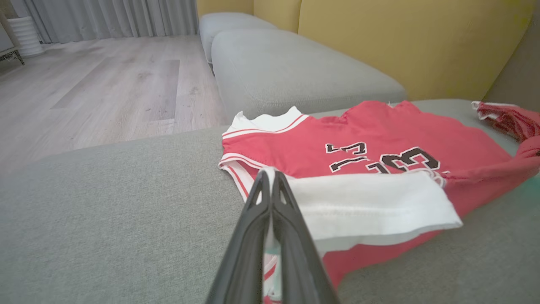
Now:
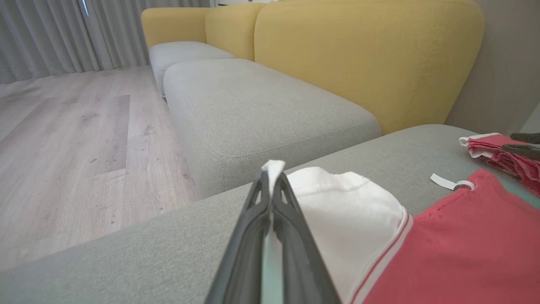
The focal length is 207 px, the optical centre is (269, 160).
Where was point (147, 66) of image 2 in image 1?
[195, 35]
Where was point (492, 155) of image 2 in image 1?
[497, 117]
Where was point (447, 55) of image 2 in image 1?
[484, 33]
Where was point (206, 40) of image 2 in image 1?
[252, 12]
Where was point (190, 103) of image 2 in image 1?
[235, 61]
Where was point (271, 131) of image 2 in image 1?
[303, 86]
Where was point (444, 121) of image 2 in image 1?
hidden
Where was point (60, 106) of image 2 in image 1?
[120, 64]
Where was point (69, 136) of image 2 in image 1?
[128, 89]
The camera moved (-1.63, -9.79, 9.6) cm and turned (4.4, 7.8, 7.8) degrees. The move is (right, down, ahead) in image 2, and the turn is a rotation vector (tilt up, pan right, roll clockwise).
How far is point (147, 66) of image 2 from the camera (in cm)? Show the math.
Same point in image 1: (195, 35)
Lens distortion: small
Corrected for the turn = (195, 35) rotated by (-4.4, -7.8, -7.8) degrees = (149, 62)
Parallax in y = 62 - 66 = -4 px, too small to triangulate
Estimated depth ≈ 275.5 cm
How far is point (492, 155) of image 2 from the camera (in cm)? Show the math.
Same point in image 1: (497, 117)
Lens distortion: too large to triangulate
Estimated depth ≈ 33.4 cm
